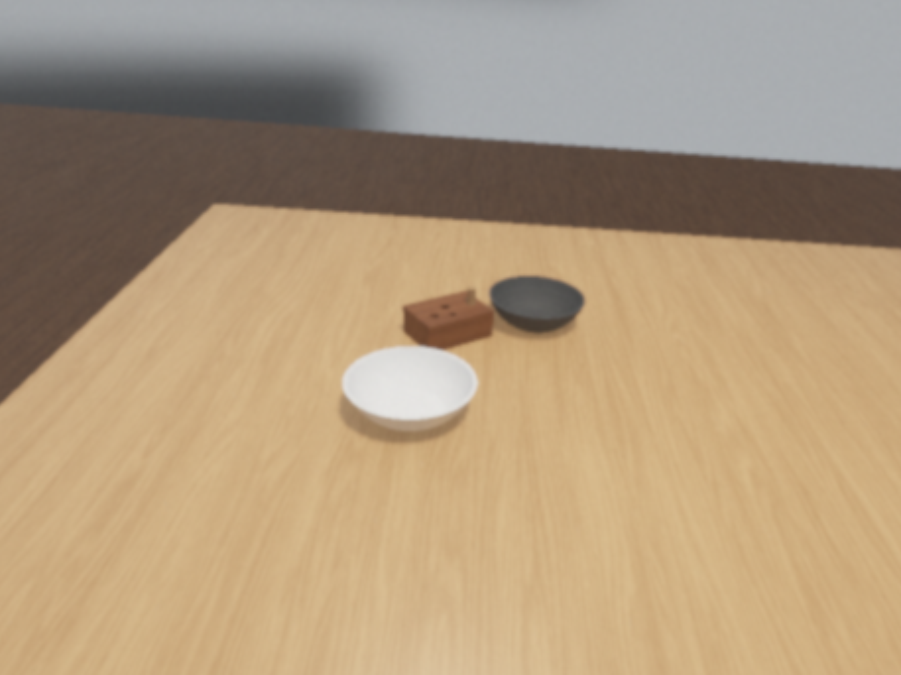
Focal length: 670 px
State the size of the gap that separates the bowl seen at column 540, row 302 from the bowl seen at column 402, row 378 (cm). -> 11.1
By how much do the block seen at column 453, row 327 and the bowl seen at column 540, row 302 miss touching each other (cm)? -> 0.7
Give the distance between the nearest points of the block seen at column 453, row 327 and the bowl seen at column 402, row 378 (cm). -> 4.6
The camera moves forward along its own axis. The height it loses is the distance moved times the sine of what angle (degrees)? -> 29
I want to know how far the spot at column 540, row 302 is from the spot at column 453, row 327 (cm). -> 14.4
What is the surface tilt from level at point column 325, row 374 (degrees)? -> 0
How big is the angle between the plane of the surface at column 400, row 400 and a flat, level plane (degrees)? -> 1
